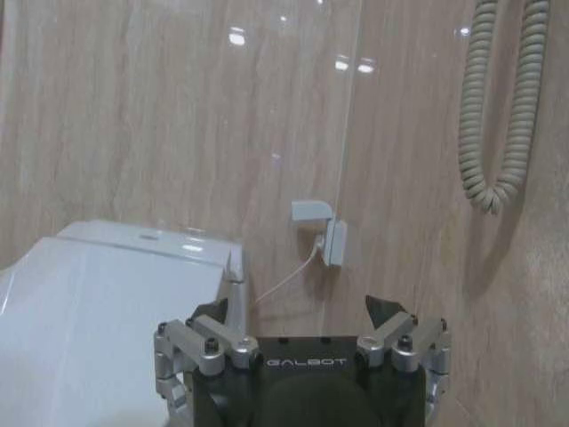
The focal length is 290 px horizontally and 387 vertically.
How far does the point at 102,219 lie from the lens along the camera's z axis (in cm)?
86.1

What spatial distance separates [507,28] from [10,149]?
124.0cm

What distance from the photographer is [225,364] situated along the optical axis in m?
0.133

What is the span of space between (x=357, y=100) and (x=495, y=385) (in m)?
0.672

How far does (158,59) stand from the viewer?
851mm

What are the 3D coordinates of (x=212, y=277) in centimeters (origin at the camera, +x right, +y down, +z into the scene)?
(-14.3, 8.8, 56.1)

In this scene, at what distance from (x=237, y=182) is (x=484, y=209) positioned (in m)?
0.709

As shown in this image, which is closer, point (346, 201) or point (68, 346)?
point (68, 346)

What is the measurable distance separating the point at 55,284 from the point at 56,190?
19.84 inches

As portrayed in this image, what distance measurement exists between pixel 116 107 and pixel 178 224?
0.313 meters

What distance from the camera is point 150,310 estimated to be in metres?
0.490

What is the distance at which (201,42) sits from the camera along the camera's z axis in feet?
2.841

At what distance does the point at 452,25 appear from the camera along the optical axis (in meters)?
0.448

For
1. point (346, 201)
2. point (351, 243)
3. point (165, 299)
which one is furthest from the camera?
point (346, 201)

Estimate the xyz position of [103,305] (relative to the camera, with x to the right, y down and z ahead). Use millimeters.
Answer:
(-310, 113, 484)

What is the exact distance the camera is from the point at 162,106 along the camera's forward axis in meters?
0.853

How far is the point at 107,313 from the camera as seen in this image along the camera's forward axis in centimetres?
47.4

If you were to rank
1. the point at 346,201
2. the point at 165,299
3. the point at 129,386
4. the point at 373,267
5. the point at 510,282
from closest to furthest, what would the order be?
1. the point at 510,282
2. the point at 129,386
3. the point at 165,299
4. the point at 373,267
5. the point at 346,201

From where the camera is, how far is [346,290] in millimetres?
738

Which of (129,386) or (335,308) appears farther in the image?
(335,308)

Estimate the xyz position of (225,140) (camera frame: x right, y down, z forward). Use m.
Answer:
(-0.184, -0.175, 0.874)

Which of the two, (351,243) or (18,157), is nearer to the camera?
(351,243)

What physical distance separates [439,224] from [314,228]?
496mm
